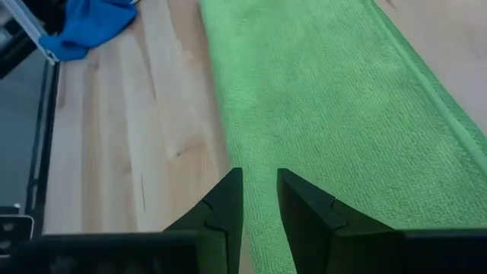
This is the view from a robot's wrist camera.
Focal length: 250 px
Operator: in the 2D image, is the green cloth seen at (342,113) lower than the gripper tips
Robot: No.
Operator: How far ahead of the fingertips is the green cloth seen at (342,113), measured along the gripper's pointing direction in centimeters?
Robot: Something like 7.8 centimetres.
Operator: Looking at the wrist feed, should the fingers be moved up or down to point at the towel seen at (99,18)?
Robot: Up, in the camera frame.
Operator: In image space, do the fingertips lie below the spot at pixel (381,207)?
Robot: No.
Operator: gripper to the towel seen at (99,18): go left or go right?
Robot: Left, I think.
